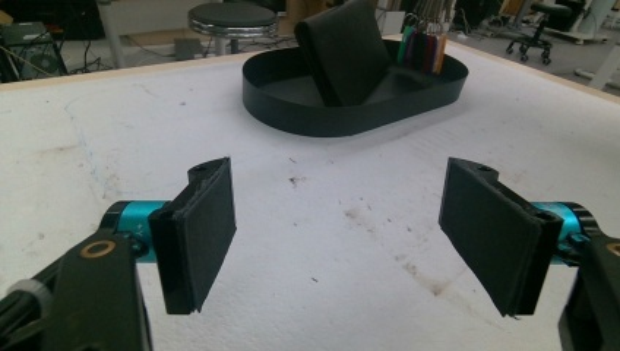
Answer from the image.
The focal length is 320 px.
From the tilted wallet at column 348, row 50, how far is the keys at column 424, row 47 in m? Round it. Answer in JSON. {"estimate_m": 0.15}
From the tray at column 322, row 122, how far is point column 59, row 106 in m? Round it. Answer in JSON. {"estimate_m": 0.24}
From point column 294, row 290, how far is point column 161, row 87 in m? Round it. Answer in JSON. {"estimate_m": 0.28}
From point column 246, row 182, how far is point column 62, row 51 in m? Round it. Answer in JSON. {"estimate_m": 2.42}
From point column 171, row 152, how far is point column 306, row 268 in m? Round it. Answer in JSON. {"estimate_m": 0.15}
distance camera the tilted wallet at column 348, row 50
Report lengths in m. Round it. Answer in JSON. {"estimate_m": 0.33}
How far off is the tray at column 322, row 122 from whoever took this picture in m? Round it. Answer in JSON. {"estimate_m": 0.28}
